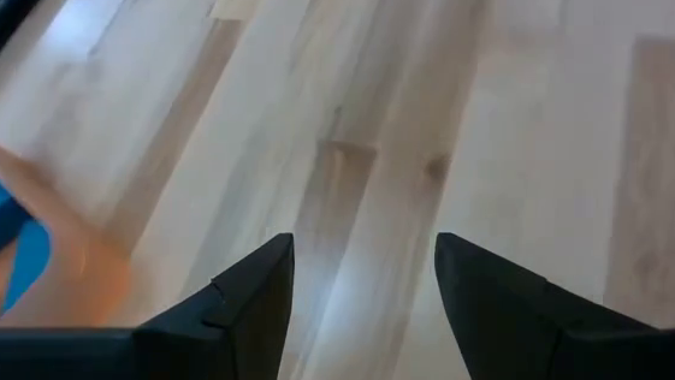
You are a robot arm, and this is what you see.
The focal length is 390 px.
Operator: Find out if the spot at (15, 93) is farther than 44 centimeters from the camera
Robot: No
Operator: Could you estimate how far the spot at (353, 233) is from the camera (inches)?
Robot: 9 inches
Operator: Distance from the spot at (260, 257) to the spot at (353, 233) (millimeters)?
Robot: 143 millimeters
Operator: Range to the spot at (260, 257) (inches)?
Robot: 3 inches
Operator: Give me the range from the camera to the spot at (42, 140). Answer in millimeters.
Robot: 296 millimeters
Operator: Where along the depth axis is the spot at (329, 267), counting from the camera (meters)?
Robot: 0.22 meters
